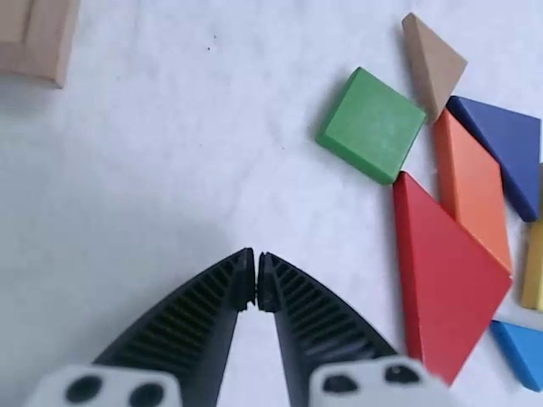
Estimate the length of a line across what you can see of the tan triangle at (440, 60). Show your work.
True size ≈ 2.2 cm
Endpoints: (411, 71), (459, 53)
Apparent size = √((459 - 411)² + (71 - 53)²) = 51 px
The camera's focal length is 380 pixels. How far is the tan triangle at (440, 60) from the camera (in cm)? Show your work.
Depth = focal length × true size / apparent size = 380 × 2.2 / 51 = 16.4 cm
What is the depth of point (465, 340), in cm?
15.0
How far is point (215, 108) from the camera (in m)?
0.14
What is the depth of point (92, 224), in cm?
12.8
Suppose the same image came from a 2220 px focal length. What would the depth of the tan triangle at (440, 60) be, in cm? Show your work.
Depth = focal length × true size / apparent size = 2220 × 2.2 / 51 = 95.8 cm
